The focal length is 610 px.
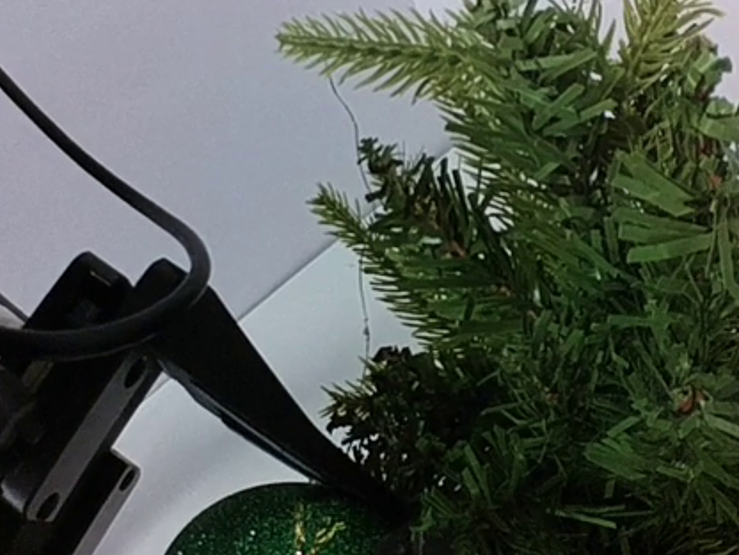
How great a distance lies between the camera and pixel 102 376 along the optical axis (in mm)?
133

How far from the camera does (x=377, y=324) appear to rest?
0.618m

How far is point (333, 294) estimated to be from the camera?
675mm

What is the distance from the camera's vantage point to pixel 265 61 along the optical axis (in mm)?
590

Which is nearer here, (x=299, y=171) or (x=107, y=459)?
(x=107, y=459)

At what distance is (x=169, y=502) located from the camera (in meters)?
0.562

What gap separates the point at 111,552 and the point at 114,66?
472mm

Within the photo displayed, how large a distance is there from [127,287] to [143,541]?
0.502 meters

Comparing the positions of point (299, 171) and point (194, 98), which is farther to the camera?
point (299, 171)

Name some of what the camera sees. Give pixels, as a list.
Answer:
- tree (645, 321)

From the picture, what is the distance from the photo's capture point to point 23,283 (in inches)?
21.27

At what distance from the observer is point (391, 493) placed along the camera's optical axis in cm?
14.7

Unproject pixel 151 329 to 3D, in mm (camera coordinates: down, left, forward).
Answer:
(12, 51, 137)

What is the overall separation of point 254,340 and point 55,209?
260mm

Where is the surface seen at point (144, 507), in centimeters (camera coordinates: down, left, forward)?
(23.5, 23.2, 56.9)

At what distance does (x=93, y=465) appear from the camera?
161 millimetres

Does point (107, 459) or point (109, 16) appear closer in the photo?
point (107, 459)

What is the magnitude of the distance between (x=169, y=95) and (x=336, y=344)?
11.73 inches
